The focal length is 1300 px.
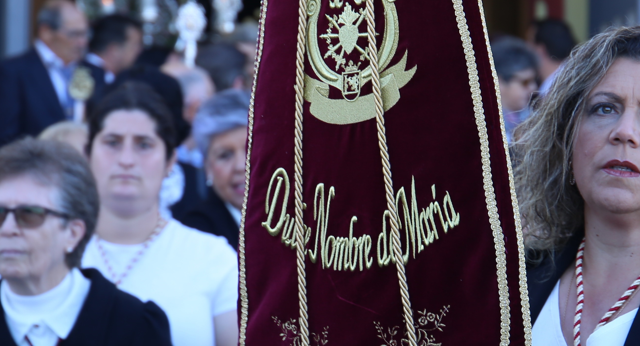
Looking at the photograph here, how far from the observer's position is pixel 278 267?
6.42 ft

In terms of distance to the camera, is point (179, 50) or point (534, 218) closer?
point (534, 218)

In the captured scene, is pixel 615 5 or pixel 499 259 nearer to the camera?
pixel 499 259

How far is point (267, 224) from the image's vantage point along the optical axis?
1971mm

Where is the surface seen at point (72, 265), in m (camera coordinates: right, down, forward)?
(-0.59, 0.22, 3.18)

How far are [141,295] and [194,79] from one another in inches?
83.8

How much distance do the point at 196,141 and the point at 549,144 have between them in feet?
6.72

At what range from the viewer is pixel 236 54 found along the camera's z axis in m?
6.46

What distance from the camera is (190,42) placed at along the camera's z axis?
7036mm

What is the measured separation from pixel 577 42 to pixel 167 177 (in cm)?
510

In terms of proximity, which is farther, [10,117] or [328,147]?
[10,117]

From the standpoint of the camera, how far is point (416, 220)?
1.78 m

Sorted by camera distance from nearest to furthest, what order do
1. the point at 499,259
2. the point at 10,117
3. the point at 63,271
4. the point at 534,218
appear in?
the point at 499,259
the point at 534,218
the point at 63,271
the point at 10,117

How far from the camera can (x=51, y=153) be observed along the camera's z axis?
10.6 feet

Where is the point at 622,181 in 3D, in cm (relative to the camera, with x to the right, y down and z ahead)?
(51, 2, 216)

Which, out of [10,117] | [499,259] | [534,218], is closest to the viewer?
[499,259]

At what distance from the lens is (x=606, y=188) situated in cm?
217

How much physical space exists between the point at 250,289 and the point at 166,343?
1.03 meters

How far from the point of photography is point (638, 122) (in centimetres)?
219

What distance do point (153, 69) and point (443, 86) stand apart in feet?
11.0

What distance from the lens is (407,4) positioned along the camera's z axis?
5.87ft

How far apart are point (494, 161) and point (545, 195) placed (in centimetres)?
70

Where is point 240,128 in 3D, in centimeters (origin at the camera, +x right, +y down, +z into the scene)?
(-25, -14, 413)
